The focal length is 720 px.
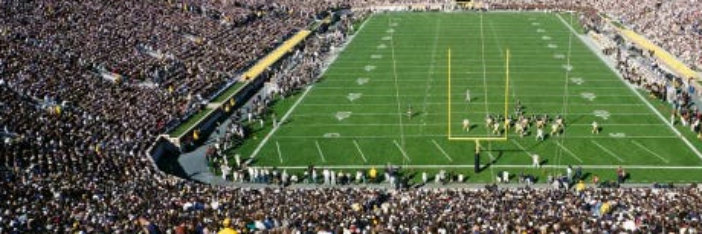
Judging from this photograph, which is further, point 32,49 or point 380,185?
point 32,49

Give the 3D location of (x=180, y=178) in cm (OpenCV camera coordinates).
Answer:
(-589, 214, 2618)

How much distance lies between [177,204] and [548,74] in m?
26.0

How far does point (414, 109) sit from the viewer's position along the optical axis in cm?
3414

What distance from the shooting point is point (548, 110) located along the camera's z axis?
3269cm

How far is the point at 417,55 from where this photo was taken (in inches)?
1826

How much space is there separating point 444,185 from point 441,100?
1131cm

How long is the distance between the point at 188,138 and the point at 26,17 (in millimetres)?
15283

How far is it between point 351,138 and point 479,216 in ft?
45.0

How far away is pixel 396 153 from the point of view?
28173 mm

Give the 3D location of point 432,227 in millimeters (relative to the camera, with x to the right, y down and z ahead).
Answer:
(1679, 2257, 14746)

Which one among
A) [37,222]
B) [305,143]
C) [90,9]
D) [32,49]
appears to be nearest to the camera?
[37,222]

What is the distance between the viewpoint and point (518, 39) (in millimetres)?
51558

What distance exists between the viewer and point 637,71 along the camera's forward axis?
3851cm

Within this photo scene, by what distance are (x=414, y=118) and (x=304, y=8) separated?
3246 cm

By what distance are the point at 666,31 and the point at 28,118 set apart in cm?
3871

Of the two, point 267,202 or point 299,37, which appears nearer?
point 267,202

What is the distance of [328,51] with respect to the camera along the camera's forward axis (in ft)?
159

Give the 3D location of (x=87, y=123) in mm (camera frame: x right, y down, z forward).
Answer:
(-9849, 242, 28725)

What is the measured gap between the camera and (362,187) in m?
24.6

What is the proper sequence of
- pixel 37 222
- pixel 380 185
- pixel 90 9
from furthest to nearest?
pixel 90 9
pixel 380 185
pixel 37 222

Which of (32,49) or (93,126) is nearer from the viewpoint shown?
(93,126)

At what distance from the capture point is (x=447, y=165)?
1044 inches
